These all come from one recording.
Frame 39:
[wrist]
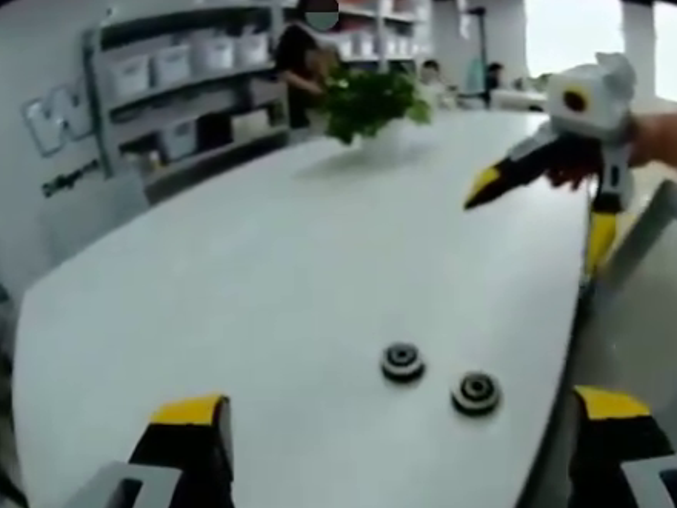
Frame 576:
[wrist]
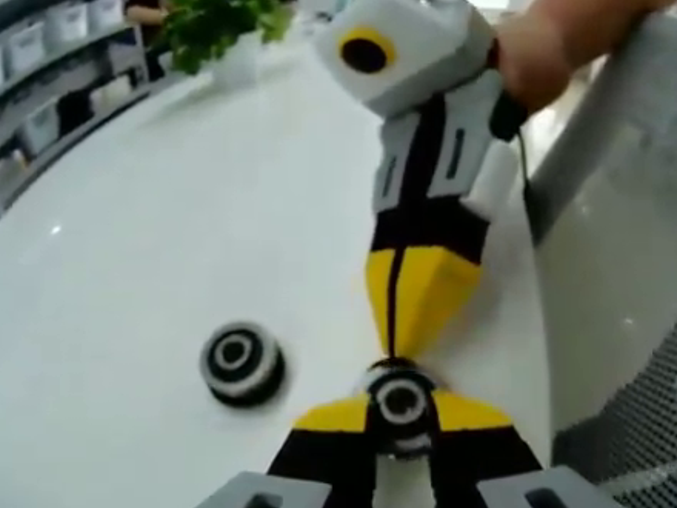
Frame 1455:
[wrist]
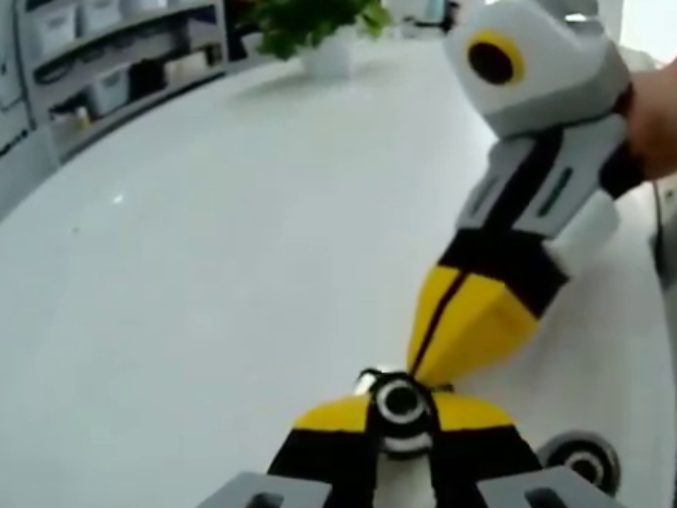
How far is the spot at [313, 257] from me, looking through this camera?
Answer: About 8.9 inches
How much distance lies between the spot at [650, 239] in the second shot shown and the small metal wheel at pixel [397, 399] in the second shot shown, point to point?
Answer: About 6.9 inches
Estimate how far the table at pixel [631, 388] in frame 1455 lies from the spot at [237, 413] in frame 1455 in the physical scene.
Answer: About 8.1 inches
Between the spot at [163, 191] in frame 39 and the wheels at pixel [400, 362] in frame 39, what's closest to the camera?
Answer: The wheels at pixel [400, 362] in frame 39
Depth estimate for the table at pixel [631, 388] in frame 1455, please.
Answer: About 4.3 inches
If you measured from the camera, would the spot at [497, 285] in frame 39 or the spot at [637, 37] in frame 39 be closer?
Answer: The spot at [497, 285] in frame 39
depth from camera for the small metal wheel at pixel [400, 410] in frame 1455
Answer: About 4.6 inches
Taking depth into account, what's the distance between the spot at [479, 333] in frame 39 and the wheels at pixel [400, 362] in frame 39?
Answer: About 4.0 inches
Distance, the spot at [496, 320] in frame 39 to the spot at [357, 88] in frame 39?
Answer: About 30.1 inches
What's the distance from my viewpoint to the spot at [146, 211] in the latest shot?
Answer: About 12.8 inches
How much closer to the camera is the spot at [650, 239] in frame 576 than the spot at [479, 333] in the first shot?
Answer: 8.0 inches
